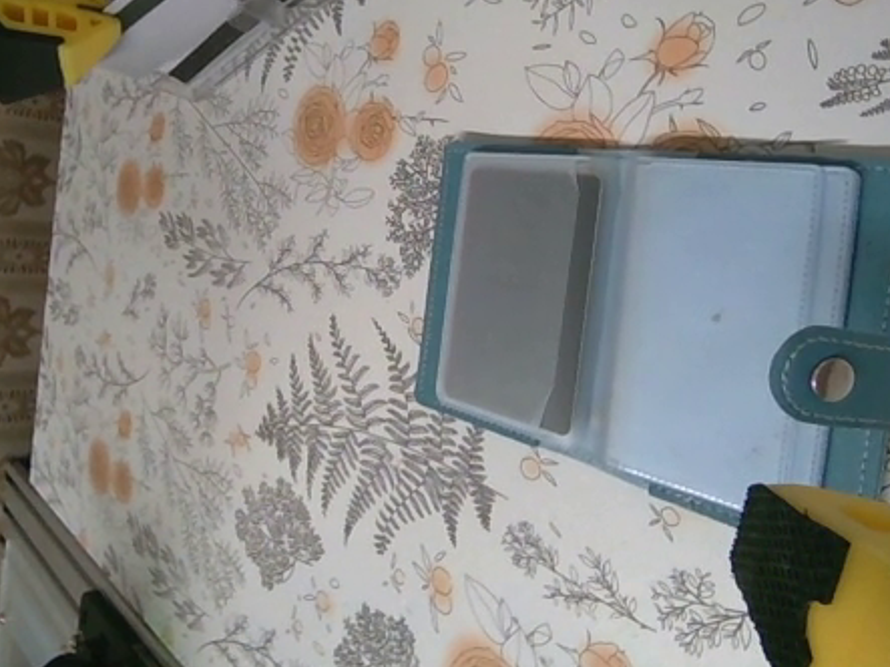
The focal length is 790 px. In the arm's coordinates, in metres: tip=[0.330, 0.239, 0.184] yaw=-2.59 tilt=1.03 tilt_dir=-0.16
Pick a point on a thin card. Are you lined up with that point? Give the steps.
Thin card: at (171, 29)
Where the gripper would land if lowered straight down: (853, 428)
Offset right in the image ≈ -0.276 m
Offset up in the image ≈ 0.186 m
Image right, in the arm's axes = (cos(yaw), sin(yaw)) = (cos(-2.59), sin(-2.59)) = (-0.852, -0.524)
Image up, in the arm's axes = (-sin(yaw), cos(yaw)) = (0.524, -0.852)
Move = offset right · image right + offset up · image up = -0.276 · (-0.852, -0.524) + 0.186 · (0.524, -0.852) = (0.333, -0.014) m
New position = tip + move = (0.330, 0.239) + (0.333, -0.014) = (0.663, 0.225) m
Length of the move = √(0.333² + (-0.014)²) = 0.333 m
Lined up (within 0.02 m)? 0.333 ≥ 0.02, so no
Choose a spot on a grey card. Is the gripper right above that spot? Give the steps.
Grey card: at (515, 292)
Where the gripper would land if lowered straight down: (853, 428)
Offset right in the image ≈ -0.099 m
Offset up in the image ≈ 0.041 m
Image right, in the arm's axes = (cos(yaw), sin(yaw)) = (cos(-2.59), sin(-2.59)) = (-0.852, -0.524)
Image up, in the arm's axes = (-sin(yaw), cos(yaw)) = (0.524, -0.852)
Move = offset right · image right + offset up · image up = -0.099 · (-0.852, -0.524) + 0.041 · (0.524, -0.852) = (0.106, 0.017) m
New position = tip + move = (0.330, 0.239) + (0.106, 0.017) = (0.436, 0.256) m
Length of the move = √(0.106² + 0.017²) = 0.107 m
Lined up (within 0.02 m)? 0.107 ≥ 0.02, so no
